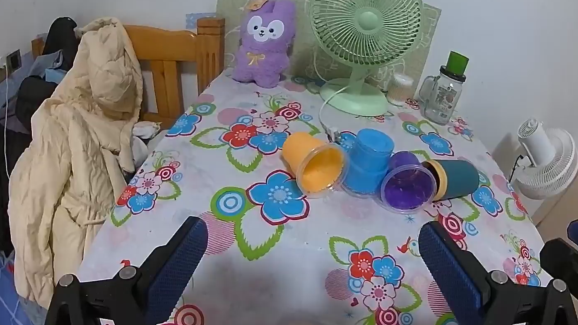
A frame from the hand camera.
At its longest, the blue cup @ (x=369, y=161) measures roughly 9.3 cm.
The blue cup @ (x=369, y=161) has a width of 5.9 cm.
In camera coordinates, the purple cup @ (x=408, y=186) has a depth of 34.6 cm.
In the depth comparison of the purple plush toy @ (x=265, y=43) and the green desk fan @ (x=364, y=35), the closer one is the green desk fan.
